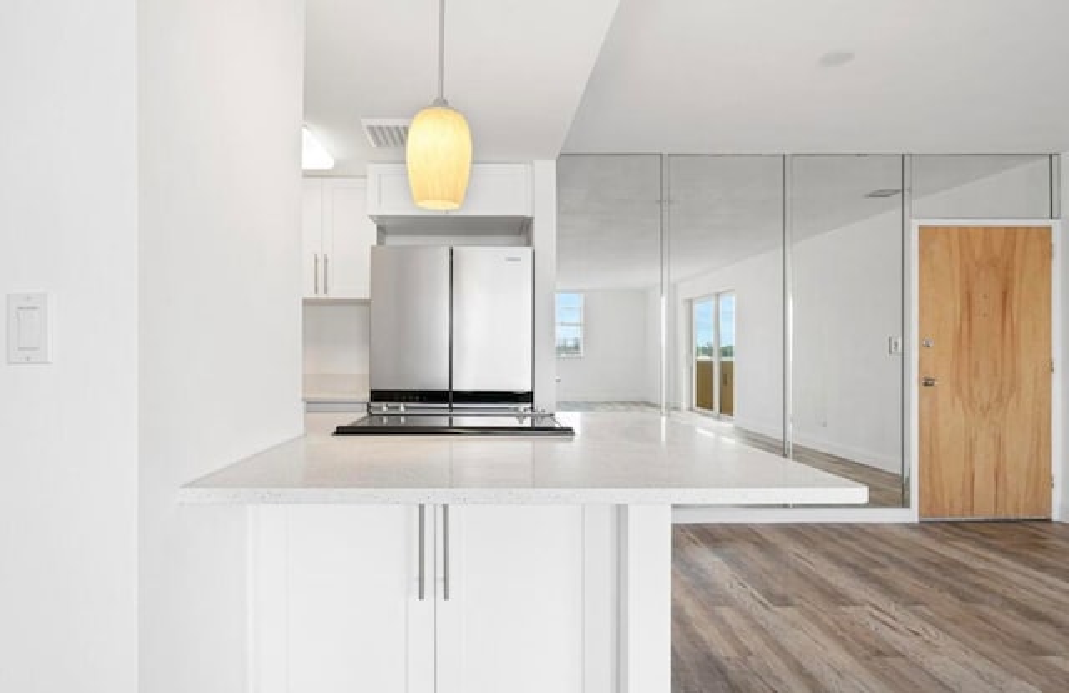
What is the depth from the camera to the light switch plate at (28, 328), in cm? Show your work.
Edges: (26, 292), (28, 365)
True size across the view ≈ 11.7 cm
Size in the image = √((28 − 26)² + (365 − 292)²) = 73 px
Focal length ≈ 650 px
Distance from the camera = focal length × true size / size in the image = 650 × 11.7 / 73 = 104.2 cm
